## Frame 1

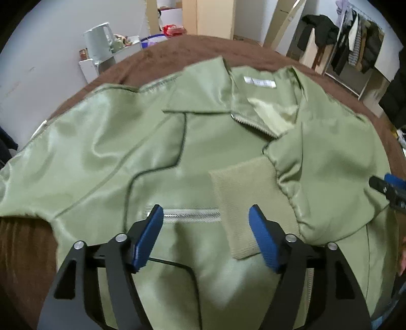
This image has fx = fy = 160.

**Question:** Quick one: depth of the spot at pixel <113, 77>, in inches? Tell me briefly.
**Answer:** Close to 10.0 inches.

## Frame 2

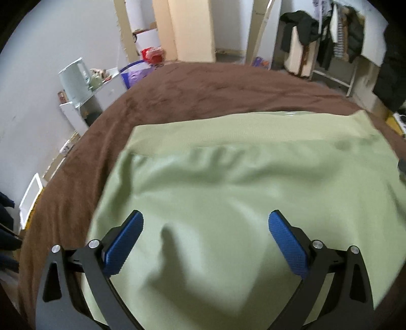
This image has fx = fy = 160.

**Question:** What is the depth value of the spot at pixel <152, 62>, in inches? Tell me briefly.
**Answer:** Depth: 72.2 inches.

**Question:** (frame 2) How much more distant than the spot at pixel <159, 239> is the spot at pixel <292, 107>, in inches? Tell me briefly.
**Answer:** Estimated 4.8 inches.

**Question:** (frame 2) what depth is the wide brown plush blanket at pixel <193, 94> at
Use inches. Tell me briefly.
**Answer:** 10.7 inches, roughly.

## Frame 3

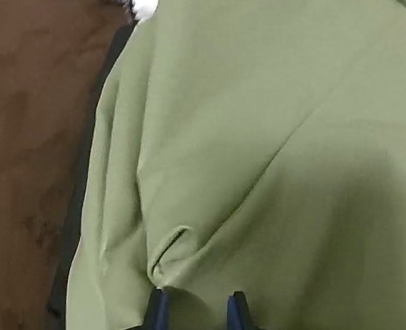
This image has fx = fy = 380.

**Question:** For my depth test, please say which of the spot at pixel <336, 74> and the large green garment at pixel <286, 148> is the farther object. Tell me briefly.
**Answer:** the spot at pixel <336, 74>

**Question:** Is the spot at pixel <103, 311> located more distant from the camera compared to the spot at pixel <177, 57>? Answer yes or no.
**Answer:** no

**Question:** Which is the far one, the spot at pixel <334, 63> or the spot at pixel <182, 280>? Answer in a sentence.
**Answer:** It would be the spot at pixel <334, 63>.

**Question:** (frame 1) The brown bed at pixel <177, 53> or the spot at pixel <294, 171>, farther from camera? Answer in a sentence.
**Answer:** The more distant is the brown bed at pixel <177, 53>.

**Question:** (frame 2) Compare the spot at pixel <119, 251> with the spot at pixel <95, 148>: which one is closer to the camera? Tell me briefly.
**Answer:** the spot at pixel <119, 251>

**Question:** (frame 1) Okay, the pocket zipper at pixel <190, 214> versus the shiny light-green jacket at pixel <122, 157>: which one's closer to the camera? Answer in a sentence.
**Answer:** The nearer one is the pocket zipper.

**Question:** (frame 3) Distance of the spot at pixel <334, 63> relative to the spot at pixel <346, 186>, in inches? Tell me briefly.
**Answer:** ~3.5 inches

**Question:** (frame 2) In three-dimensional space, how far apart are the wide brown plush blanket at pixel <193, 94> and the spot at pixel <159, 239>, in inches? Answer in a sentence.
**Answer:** The distance is about 9.9 inches.

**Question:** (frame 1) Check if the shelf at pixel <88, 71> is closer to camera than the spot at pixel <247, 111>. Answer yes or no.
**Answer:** no

